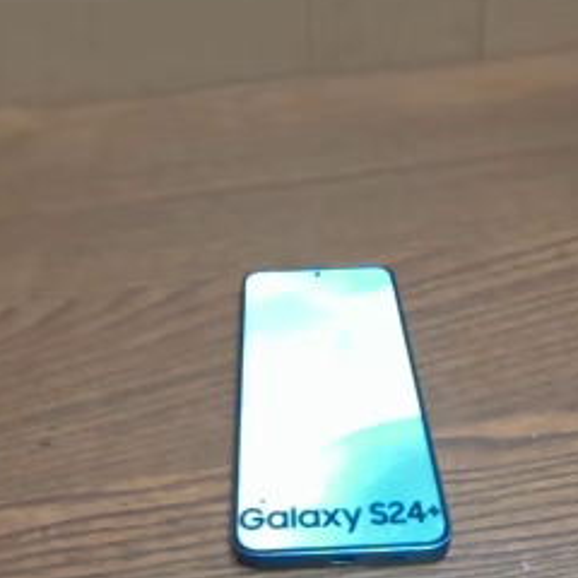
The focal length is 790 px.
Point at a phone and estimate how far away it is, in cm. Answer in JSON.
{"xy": [338, 482], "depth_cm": 28.6}
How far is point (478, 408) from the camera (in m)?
0.325
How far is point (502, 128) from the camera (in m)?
0.543
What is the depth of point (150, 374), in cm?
34.8
